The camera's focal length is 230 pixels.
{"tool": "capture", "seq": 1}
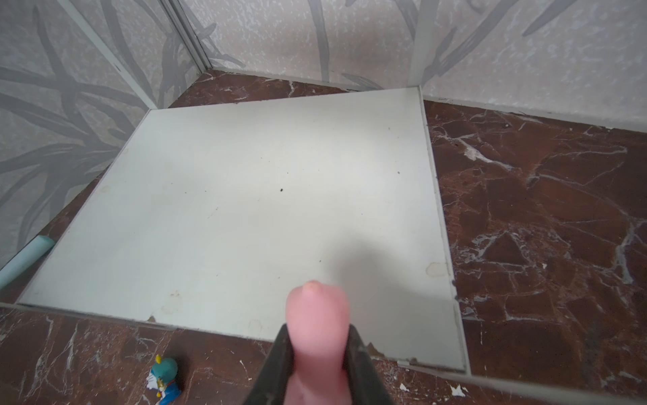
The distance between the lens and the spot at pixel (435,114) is 40.4 centimeters.
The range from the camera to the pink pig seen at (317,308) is 8.1 centimeters.
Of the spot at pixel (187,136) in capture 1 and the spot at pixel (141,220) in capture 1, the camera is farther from the spot at pixel (187,136) in capture 1.
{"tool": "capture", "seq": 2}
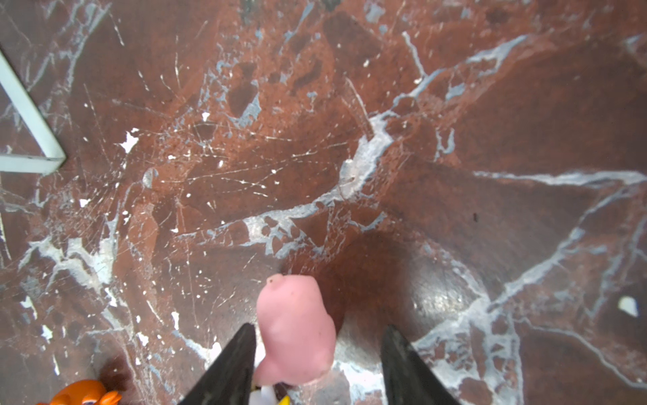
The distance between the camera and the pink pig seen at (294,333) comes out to 9.5 centimeters.
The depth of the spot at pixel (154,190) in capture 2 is 13.0 centimeters.
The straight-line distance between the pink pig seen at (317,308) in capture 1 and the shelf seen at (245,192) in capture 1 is 11.8 centimeters.
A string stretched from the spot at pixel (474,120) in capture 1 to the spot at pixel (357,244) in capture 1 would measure 37.5 centimeters.
